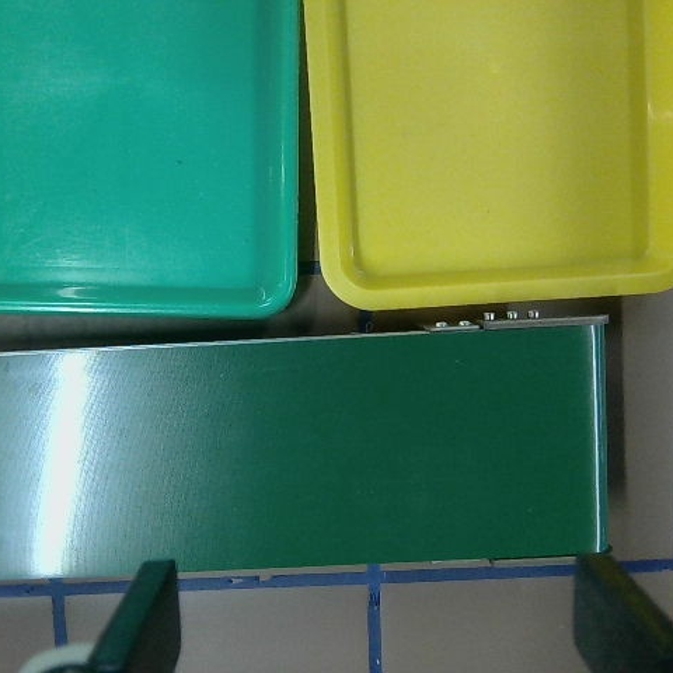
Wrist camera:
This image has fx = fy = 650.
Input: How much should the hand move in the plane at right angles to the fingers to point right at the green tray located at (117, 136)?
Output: 0.163 m left, then 0.173 m up
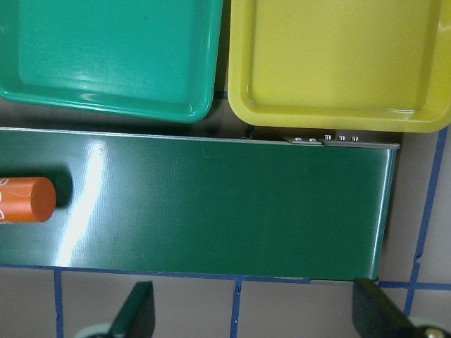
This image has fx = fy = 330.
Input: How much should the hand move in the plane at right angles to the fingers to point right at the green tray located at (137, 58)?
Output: 0.118 m left, then 0.167 m up
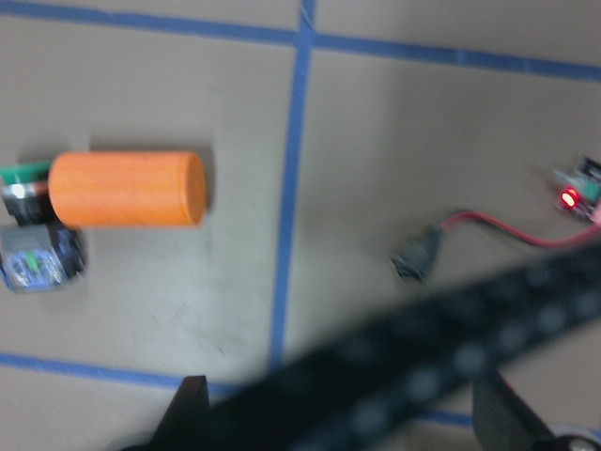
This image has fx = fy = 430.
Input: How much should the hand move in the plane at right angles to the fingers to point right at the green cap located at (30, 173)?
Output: 0.191 m left, then 0.079 m up
